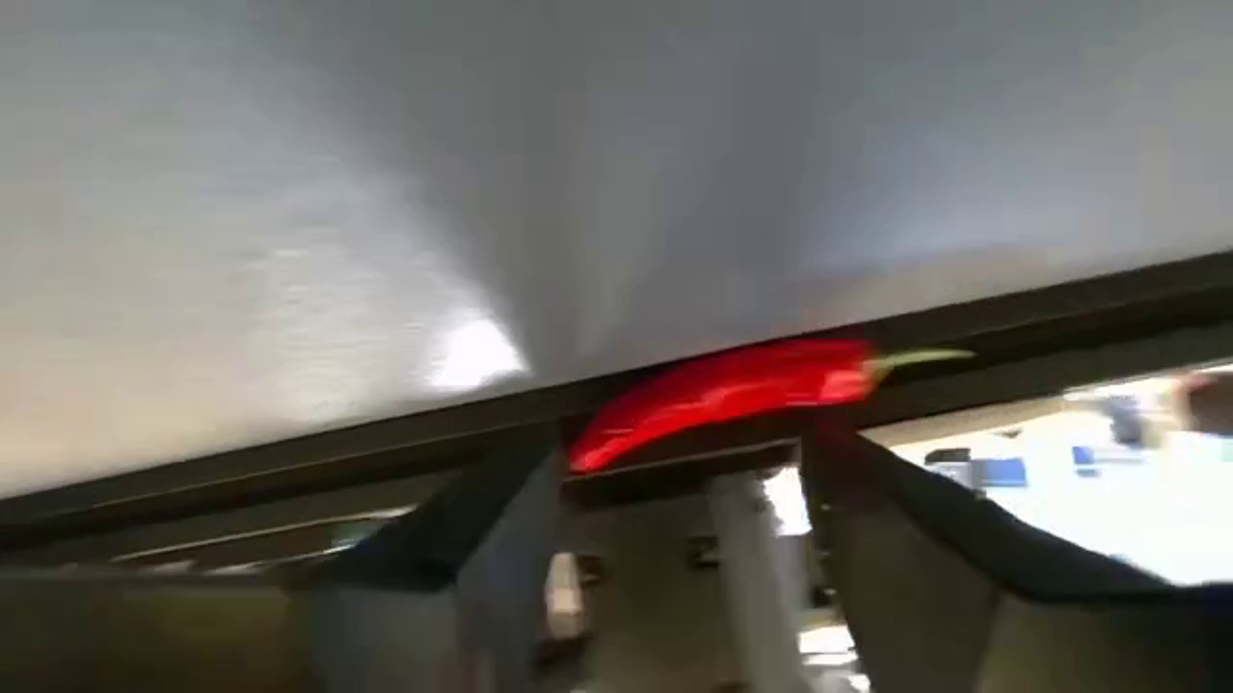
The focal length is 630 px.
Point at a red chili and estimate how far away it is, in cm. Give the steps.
Pixel: (729, 385)
Endpoints: (583, 432), (872, 354)
Size in the image = sqrt((872 - 583)^2 + (432 - 354)^2) = 299 px
Real size ≈ 4.8 cm
Depth = focal length * real size / size in the image = 630 * 4.8 / 299 = 10.1 cm
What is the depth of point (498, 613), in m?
0.07
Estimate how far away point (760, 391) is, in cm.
9.9
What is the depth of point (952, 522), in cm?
6.8
